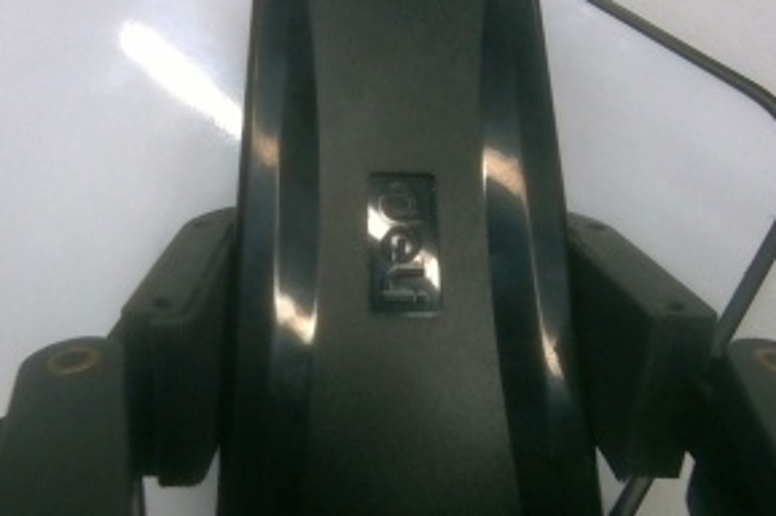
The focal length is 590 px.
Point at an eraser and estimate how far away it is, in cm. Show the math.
Location: (396, 159)
Edges: (240, 223), (562, 223)
Size in the image = 562 − 240 = 322 px
True size ≈ 4.3 cm
Depth = focal length × true size / size in the image = 590 × 4.3 / 322 = 7.9 cm
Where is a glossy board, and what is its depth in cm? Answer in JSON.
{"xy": [14, 133], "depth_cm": 12.6}
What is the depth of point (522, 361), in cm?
7.3
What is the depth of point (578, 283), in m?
0.077
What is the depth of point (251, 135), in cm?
8.1
